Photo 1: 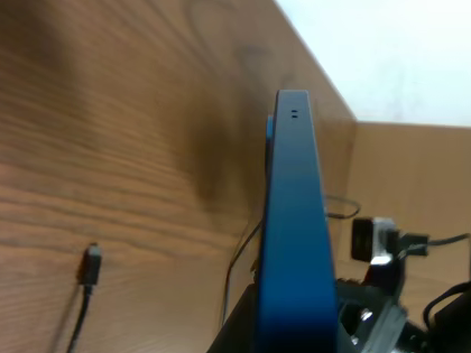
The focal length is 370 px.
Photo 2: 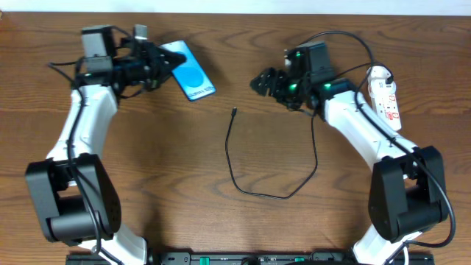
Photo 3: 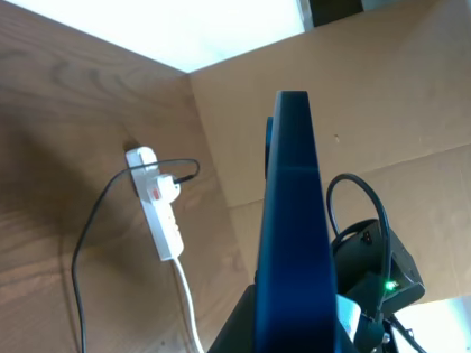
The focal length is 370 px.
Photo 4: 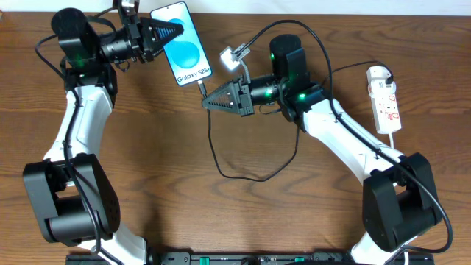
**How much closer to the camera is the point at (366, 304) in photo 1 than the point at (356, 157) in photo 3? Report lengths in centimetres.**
69.4cm

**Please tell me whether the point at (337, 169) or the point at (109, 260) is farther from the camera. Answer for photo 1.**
the point at (337, 169)

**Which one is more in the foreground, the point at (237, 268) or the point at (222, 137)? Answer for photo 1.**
the point at (222, 137)

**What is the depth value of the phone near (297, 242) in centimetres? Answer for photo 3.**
6.7cm

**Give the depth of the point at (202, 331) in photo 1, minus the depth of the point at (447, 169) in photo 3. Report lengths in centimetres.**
-42.9cm

